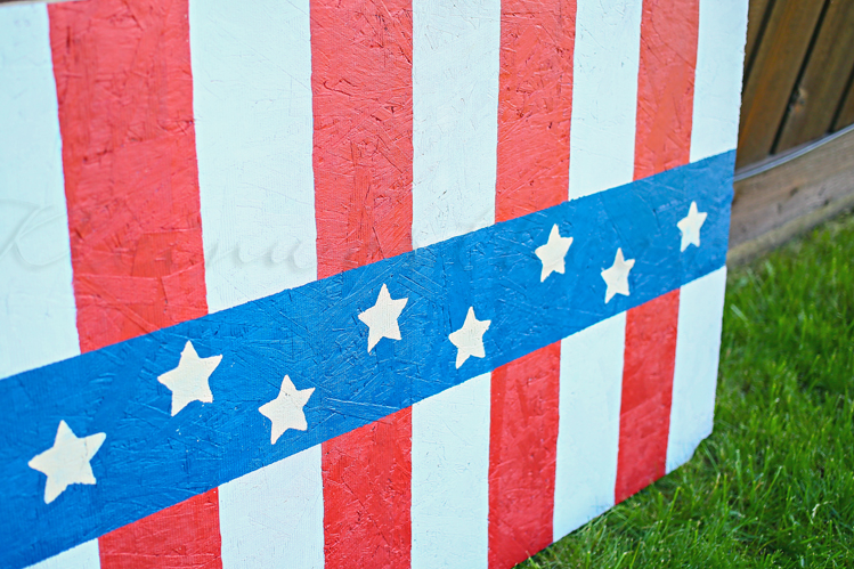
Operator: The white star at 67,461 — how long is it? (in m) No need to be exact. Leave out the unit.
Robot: 0.1
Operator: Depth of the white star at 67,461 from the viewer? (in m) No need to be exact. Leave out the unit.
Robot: 1.5
